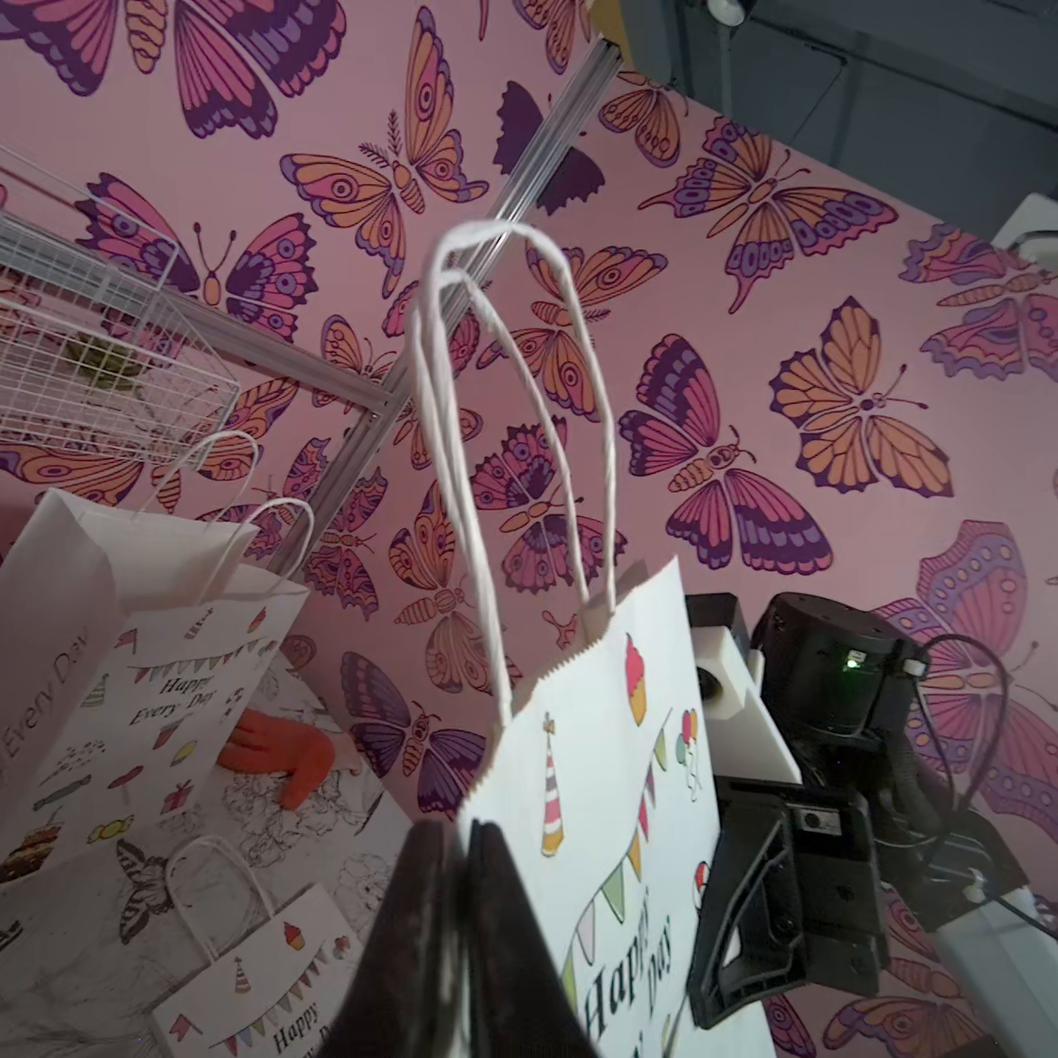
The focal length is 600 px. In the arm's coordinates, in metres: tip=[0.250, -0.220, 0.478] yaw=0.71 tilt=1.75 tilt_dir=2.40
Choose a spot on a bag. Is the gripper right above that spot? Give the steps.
Bag: at (121, 641)
Where the gripper would land: (461, 854)
Error right in the picture ≈ -0.133 m
Error up in the picture ≈ 0.296 m
Picture right, in the arm's axes = (cos(yaw), sin(yaw)) = (cos(0.71), sin(0.71)) = (0.758, 0.652)
Picture up, in the arm's axes = (-sin(yaw), cos(yaw)) = (-0.652, 0.758)
Move = error right × picture right + error up × picture up = -0.133 × (0.758, 0.652) + 0.296 × (-0.652, 0.758) = (-0.294, 0.138) m
New position = tip + move = (0.250, -0.220) + (-0.294, 0.138) = (-0.044, -0.082) m
Length of the move = √((-0.294)² + 0.138²) = 0.325 m
Lined up (within 0.02 m)? 0.325 ≥ 0.02, so no
